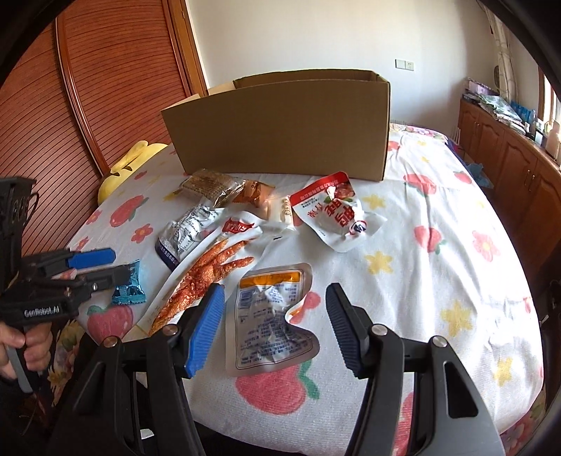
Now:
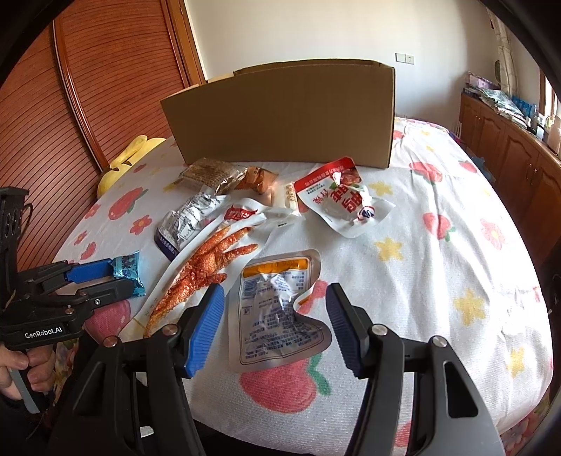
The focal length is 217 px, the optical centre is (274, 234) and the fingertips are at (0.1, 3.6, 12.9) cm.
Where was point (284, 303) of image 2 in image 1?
[277, 314]
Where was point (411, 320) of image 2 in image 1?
[397, 330]
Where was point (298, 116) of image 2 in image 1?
[295, 131]
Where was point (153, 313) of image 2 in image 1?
[155, 320]
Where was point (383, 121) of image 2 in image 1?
[378, 136]
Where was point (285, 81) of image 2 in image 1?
[282, 97]
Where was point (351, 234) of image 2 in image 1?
[342, 248]
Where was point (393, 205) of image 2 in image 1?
[385, 219]
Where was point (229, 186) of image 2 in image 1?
[227, 198]
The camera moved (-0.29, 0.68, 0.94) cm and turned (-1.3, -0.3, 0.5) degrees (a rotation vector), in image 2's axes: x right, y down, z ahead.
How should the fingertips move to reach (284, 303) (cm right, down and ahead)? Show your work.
Match in image 1: (277, 314)
Lens distortion: small
Without the rotation = (277, 314) rotated by (1.3, 0.3, -0.5) degrees = (279, 308)
Disparity in x = 279 − 284 = -5 px, too small to triangulate
Estimated depth ≈ 12.0 cm
Right of the camera = (x − centre x) × depth ÷ focal length = (284 − 274) × 12.0 ÷ 217 = 0.6 cm
Down from the camera = (y − centre y) × depth ÷ focal length = (303 − 234) × 12.0 ÷ 217 = 3.8 cm
From the fingertips = (right, down, depth) − fingertips = (0.6, 3.8, 12.0) − (0.1, 3.6, 12.9) = (0.5, 0.2, -0.9) cm
Would the fingertips close on that exact spot? yes
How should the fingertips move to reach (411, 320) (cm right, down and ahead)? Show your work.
Match in image 1: (397, 330)
Lens distortion: too large to triangulate
Estimated depth ≈ 11.0 cm
Right of the camera ≈ 8.7 cm
Down from the camera ≈ 5.5 cm
From the fingertips = (right, down, depth) − fingertips = (8.7, 5.5, 11.0) − (0.1, 3.6, 12.9) = (8.6, 1.9, -1.9) cm
Would the fingertips close on that exact spot? no
